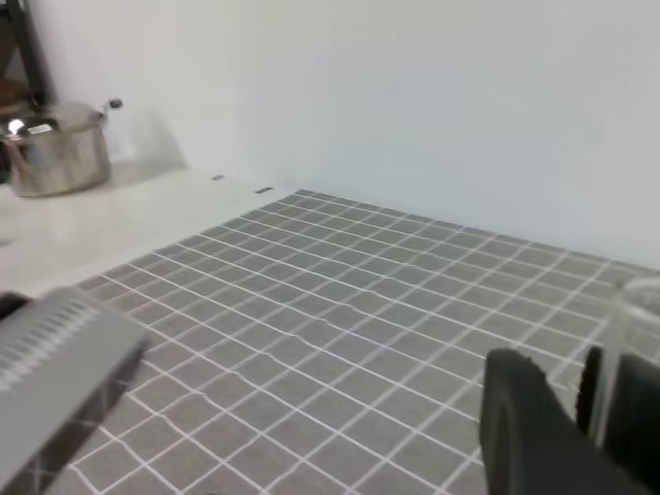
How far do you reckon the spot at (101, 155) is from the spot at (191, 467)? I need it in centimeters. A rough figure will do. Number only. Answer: 92
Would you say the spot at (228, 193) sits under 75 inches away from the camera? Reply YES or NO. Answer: YES
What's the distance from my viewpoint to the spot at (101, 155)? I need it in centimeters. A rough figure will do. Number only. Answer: 124
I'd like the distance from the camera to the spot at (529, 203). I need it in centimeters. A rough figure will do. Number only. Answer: 77
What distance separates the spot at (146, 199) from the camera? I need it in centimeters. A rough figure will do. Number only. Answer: 109
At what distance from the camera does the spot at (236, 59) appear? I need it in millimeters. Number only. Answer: 1060
